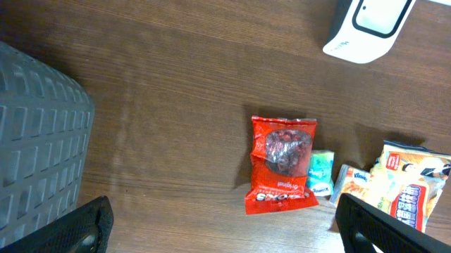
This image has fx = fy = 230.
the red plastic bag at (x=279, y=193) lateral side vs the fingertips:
Right
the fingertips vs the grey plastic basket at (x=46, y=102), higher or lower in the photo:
Lower
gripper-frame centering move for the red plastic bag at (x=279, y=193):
Right 8.4 cm, down 18.5 cm
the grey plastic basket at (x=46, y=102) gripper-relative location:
Left 16.4 cm, up 0.2 cm, forward 12.4 cm
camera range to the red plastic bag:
36.6 cm
